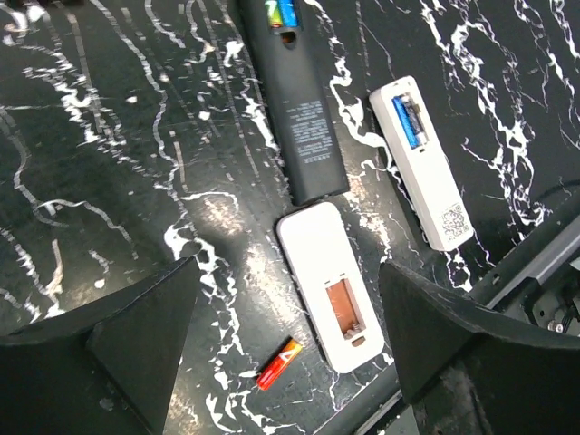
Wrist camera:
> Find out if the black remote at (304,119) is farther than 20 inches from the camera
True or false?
false
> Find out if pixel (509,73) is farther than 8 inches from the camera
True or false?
true
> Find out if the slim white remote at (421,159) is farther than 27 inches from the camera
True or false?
false
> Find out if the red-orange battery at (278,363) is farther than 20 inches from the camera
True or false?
false
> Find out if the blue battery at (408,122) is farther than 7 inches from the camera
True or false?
true
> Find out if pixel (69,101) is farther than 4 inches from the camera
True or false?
true
